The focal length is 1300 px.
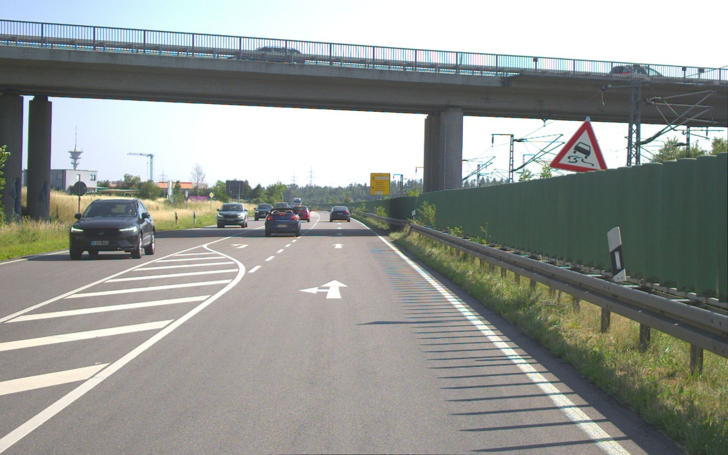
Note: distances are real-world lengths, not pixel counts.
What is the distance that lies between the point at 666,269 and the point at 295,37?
50.7m

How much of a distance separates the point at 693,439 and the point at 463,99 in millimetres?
60392

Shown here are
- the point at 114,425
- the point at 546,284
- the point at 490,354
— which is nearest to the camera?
the point at 114,425

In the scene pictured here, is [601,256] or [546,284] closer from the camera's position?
[601,256]

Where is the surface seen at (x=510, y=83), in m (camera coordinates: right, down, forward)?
(7.69, -7.13, 67.01)

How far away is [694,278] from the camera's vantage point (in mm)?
11644

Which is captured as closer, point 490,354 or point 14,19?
point 490,354

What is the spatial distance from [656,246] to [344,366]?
11.1 ft

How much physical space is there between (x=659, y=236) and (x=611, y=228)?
2.68 meters

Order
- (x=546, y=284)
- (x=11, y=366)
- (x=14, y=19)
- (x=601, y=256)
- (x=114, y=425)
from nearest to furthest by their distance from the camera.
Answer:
(x=114, y=425), (x=11, y=366), (x=601, y=256), (x=546, y=284), (x=14, y=19)

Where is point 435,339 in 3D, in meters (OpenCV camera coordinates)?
(0.82, 1.29, 14.43)

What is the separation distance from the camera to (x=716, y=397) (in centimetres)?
999

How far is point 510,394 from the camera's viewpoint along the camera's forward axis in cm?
1044

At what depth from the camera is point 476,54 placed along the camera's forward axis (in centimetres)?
6710

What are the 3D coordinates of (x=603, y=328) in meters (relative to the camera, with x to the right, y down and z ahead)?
(2.92, 1.27, 15.69)

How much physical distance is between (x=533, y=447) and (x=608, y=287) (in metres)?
5.95

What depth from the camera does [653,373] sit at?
11433 millimetres

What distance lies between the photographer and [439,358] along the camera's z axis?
12.7 m

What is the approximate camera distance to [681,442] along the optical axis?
8358 millimetres

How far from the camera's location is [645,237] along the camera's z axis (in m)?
13.6

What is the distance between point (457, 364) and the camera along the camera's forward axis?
12324mm

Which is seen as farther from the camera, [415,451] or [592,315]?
[592,315]

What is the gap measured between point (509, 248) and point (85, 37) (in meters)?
39.7
